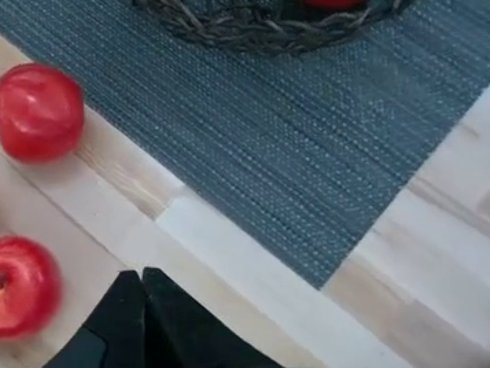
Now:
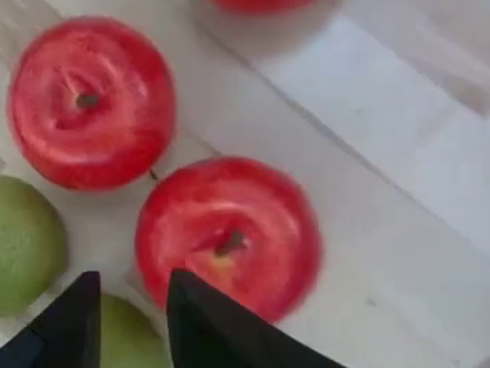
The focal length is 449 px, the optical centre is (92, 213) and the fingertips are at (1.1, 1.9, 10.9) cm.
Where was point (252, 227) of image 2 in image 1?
[16, 272]
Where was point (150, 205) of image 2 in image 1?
out of view
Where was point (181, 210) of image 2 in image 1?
out of view
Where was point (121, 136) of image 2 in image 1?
out of view
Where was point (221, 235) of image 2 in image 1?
[0, 277]
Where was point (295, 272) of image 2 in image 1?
[40, 299]
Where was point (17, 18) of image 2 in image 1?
out of view
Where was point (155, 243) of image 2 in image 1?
out of view
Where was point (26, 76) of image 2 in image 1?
out of view
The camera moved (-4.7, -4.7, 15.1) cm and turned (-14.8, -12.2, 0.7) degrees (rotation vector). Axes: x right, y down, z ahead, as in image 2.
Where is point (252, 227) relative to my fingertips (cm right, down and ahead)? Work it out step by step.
Same point in image 1: (16, 272)
Lens distortion: small
Corrected for the turn = (16, 272) rotated by (14.8, 12.2, -0.7) degrees = (113, 155)
Shift in x = 113 - 252 = -139 px
Pixels from centre = 113 - 92 = 21 px
Depth = (focal length * move right - pixels from centre * move ahead) / shift = (449 * (-4.7) - 21 * 15.1) / (-139) = (-2110.3 - 317.1) / (-139) = -2427.4 / (-139) = 17.5 cm
Right of the camera = (x - centre x) * depth / focal length = (252 - 92) * 17.5 / 449 = 6.2 cm
Down from the camera = (y - centre y) * depth / focal length = (227 - 213) * 17.5 / 449 = 0.5 cm
Offset = (right, down, depth) - fingertips = (6.2, 0.5, 17.5) - (1.1, 1.9, 10.9) = (5.1, -1.4, 6.6) cm
Is that point where the fingertips would close? no
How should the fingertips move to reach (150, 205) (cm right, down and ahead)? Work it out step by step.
Same point in image 1: out of view, so can't triangulate
Depth by eye ~ 19.5 cm
Right of the camera = (x - centre x) * depth / focal length = (150 - 92) * 19.5 / 449 = 2.5 cm
Down from the camera = (y - centre y) * depth / focal length = (205 - 213) * 19.5 / 449 = -0.3 cm
Offset = (right, down, depth) - fingertips = (2.5, -0.3, 19.5) - (1.1, 1.9, 10.9) = (1.4, -2.2, 8.6) cm
Is that point where the fingertips would close? no
